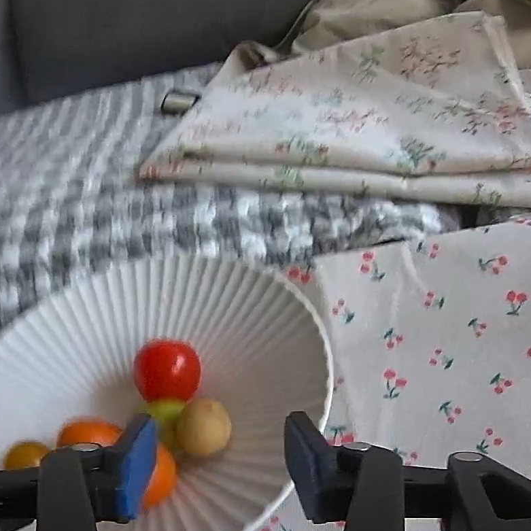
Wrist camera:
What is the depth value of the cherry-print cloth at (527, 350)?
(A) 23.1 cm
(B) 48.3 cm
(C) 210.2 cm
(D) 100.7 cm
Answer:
A
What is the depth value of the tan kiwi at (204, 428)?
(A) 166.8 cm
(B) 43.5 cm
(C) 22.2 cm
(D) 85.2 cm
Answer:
C
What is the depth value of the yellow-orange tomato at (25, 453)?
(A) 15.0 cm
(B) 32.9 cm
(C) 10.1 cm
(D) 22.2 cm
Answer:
D
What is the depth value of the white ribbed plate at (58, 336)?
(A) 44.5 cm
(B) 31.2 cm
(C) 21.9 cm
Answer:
B
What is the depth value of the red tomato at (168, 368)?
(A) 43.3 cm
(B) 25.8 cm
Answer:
B
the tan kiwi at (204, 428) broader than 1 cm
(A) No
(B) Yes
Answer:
B
